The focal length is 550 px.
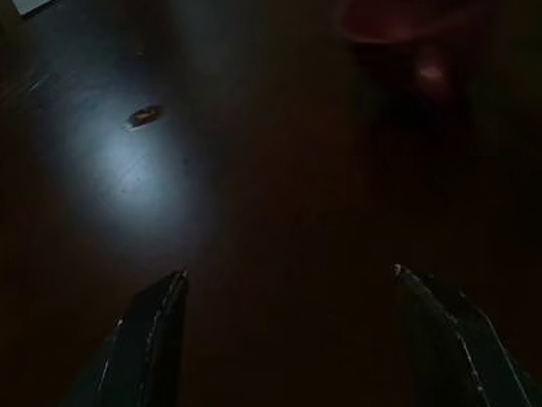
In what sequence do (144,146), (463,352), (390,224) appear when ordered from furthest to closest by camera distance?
(144,146), (390,224), (463,352)

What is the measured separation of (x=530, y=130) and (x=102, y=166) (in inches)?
9.59

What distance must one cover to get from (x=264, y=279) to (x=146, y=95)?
0.20 meters

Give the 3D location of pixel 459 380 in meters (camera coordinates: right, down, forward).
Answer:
(0.027, 0.025, 0.078)

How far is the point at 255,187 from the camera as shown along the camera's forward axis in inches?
11.52

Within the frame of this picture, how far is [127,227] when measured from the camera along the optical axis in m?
0.29

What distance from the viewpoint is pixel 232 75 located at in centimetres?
38.2

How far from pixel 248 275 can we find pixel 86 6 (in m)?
0.39

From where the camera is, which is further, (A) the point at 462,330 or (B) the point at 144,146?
(B) the point at 144,146

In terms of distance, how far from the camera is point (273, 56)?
38.9 centimetres

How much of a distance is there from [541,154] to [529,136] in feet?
0.05

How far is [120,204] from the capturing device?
11.98 inches

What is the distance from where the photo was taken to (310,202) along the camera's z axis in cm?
27.7

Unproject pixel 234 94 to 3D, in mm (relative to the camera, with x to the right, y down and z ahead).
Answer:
(-25, -73, 364)

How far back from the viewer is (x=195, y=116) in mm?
353

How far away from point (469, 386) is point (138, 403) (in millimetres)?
45

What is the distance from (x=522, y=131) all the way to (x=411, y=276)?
0.21 meters

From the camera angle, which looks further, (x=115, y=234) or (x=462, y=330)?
(x=115, y=234)

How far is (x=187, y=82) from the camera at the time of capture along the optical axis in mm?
388

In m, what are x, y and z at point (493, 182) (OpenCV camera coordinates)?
(0.105, -0.010, 0.264)

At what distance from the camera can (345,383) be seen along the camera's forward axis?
8.04 inches

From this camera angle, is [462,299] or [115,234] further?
[115,234]

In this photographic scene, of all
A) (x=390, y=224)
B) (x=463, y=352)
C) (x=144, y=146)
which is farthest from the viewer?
(x=144, y=146)
